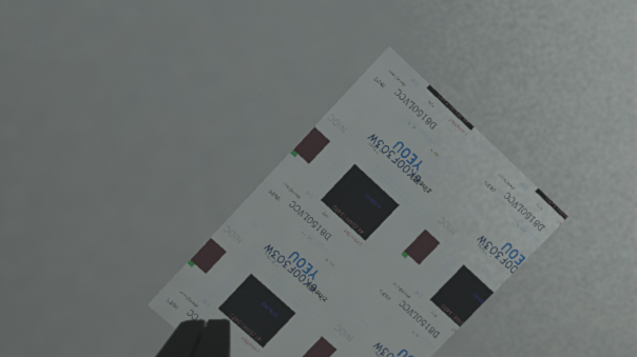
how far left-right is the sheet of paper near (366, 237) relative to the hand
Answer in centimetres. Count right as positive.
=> +8.6
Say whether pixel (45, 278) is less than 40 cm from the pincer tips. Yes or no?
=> Yes
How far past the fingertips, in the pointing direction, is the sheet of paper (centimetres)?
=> 26.2
